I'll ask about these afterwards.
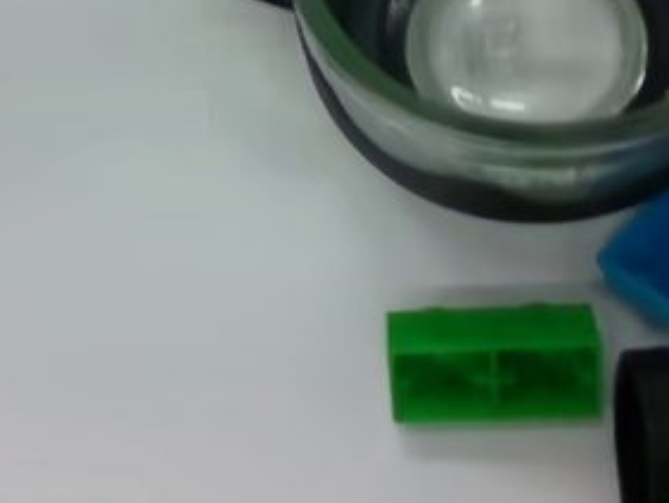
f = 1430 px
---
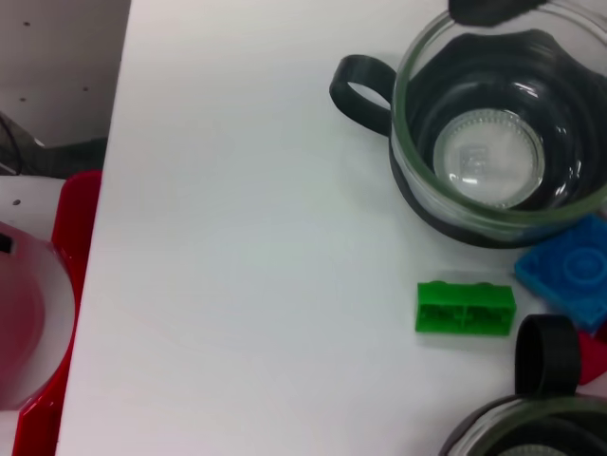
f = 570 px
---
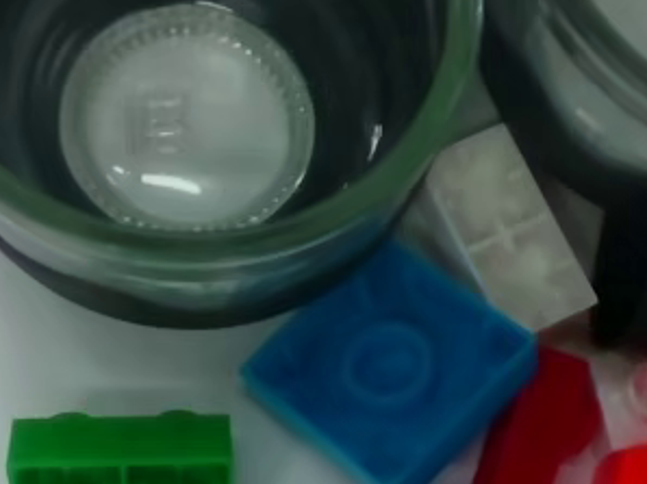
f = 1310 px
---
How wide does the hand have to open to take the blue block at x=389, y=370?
Roughly 0.032 m
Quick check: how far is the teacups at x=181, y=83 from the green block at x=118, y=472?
Roughly 0.066 m
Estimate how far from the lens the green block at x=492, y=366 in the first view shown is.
Roughly 0.223 m
